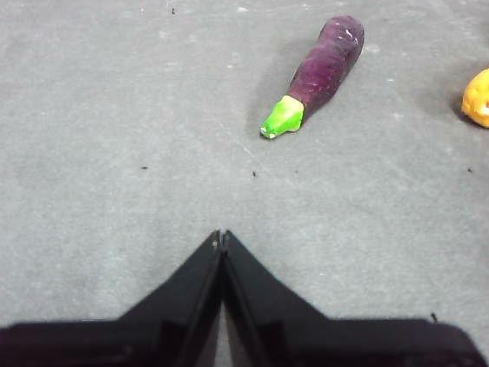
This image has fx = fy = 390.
Prompt: to point at the corn cob how must the gripper move in left right and up down
Response: Move 7.5 inches right and 0.6 inches up to align with the corn cob.

Prompt: In the wrist camera, up or down from the end effector centerline, how far is the eggplant?
Response: Roughly 1.2 inches up.

Prompt: Is the eggplant located at the right of the gripper, in this picture?
Response: Yes

